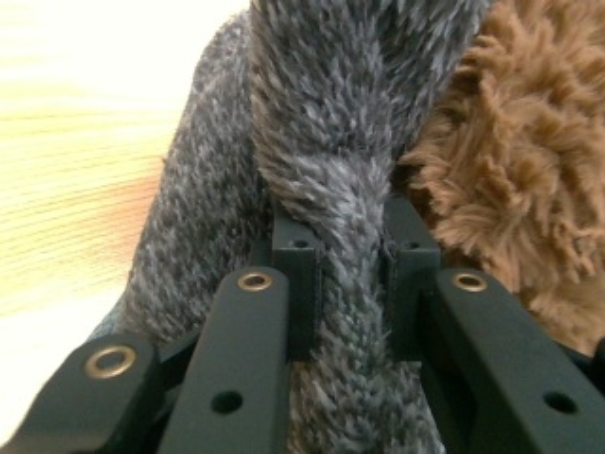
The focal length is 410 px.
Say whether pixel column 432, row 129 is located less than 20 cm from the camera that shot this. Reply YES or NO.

YES

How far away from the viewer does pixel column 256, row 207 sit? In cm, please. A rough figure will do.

11 cm

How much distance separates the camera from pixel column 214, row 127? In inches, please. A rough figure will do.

4 in

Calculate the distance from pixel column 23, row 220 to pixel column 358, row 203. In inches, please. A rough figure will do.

5 in

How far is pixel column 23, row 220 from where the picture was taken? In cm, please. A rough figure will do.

15 cm

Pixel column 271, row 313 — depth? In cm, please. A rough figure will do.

7 cm

